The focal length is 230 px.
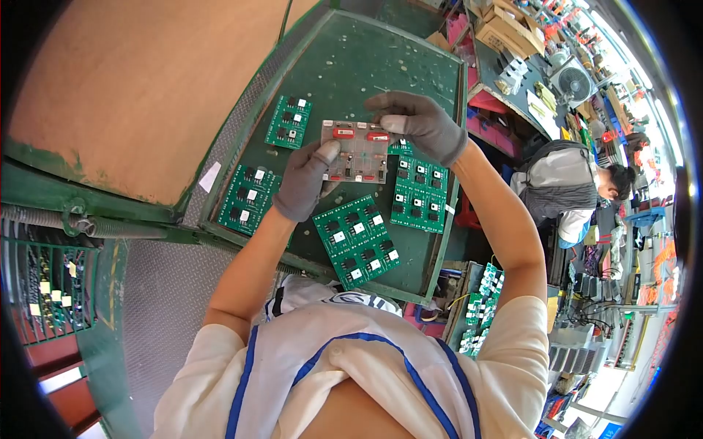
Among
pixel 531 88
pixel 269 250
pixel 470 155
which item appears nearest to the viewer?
pixel 470 155

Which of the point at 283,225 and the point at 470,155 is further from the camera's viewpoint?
the point at 283,225

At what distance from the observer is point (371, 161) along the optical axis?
29.4 cm

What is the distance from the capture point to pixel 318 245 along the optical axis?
0.480m

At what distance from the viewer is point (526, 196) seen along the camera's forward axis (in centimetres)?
90.9

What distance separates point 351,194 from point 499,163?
4.894 ft

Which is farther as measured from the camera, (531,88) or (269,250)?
(531,88)

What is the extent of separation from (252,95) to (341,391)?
56.8cm

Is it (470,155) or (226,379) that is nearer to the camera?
(226,379)

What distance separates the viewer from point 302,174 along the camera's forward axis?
275 mm

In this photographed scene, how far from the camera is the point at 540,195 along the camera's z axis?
79.7cm

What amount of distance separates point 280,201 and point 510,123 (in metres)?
1.721

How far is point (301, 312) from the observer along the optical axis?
0.927 ft

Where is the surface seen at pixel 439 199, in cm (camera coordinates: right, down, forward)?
(22.3, -4.0, 49.7)

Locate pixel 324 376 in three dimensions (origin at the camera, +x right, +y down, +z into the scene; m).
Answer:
(-0.018, 0.149, 0.175)

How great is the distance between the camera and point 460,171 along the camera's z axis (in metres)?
0.282

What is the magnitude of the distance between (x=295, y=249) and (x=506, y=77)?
4.598 feet

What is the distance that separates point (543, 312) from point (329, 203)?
0.450 metres

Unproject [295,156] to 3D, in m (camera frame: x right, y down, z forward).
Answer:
(-0.063, -0.079, 0.287)

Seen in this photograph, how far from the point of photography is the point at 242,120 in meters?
0.433

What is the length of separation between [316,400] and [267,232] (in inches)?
8.65

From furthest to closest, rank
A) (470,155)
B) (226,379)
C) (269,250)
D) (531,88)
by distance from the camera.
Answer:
(531,88) > (269,250) > (470,155) > (226,379)

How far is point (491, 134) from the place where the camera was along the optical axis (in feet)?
4.133
